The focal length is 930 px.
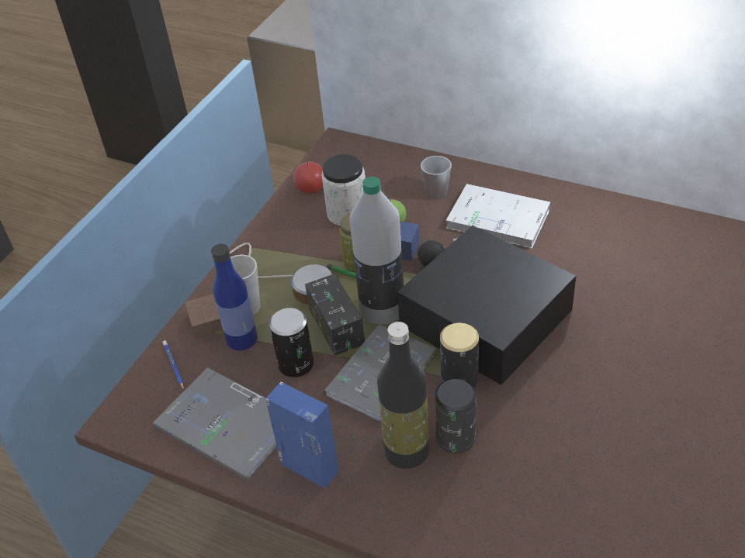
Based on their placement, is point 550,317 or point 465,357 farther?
point 550,317

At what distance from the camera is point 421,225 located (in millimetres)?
1958

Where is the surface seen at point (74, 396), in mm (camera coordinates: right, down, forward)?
(-621, 245, 1932)

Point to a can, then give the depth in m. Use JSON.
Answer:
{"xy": [292, 342], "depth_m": 1.615}

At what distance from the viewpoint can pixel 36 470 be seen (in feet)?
6.169

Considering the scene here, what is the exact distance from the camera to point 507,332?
160.3 cm

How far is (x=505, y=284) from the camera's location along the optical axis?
168.7cm

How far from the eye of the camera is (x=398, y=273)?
1694mm

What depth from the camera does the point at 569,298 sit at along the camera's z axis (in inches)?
67.52

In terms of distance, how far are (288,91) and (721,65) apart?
5.472 feet

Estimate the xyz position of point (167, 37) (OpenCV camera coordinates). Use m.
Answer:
(-0.648, -0.764, 2.931)

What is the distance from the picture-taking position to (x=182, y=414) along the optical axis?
162.9 centimetres

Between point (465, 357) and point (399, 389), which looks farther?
point (465, 357)

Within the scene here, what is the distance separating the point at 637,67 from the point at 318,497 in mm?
1002

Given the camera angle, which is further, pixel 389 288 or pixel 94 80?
pixel 94 80

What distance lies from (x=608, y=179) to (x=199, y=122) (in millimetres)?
912

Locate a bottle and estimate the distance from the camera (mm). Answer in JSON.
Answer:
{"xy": [376, 253], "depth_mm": 1634}

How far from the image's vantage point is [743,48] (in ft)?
5.442

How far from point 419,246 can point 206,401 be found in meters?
0.554
